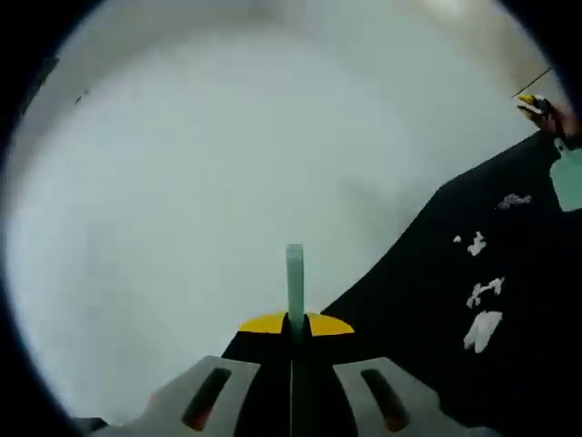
How far is the black desk near (427, 301) from me, looking through this camera? Answer in a sentence.

It's about 223 mm away.

distance camera the surface at (188, 351)
Tell me briefly.

Approximately 333 mm.

Using depth, how far is the black desk near (427, 301) from the surface at (160, 103)? Tell me briefly.

Estimated: 897 mm.

At what distance from the camera does the surface at (396, 249) appear? Tell me briefly.

Looks like 493 mm.

Figure out whether the surface at (210, 218) or the surface at (352, 176) is nearer the camera. Tell me briefly.

The surface at (210, 218), by the look of it.

What distance separates the surface at (163, 118) from the camera? Tell me briefly.

Estimated at 440 mm.

What's the camera depth reading for the surface at (222, 131)? Answer in a sentence.

It's roughly 485 mm from the lens.

Determine whether the surface at (160, 103) is located at a distance greater than 200 mm from the camera. True or false?

True

